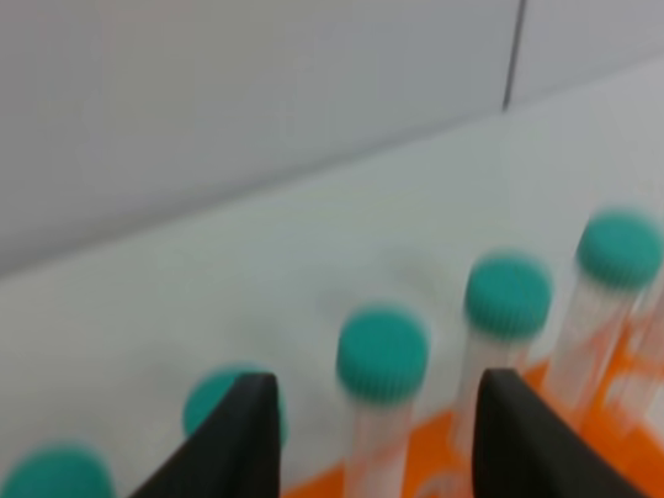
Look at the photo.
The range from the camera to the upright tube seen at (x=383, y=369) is 6 inches.
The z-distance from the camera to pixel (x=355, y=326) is 7 inches.
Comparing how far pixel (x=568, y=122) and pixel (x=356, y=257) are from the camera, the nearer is pixel (x=356, y=257).
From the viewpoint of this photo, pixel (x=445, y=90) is 16 inches away.
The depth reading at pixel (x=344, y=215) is 15 inches.
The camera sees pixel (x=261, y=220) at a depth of 15 inches.
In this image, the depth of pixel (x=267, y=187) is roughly 15 inches.
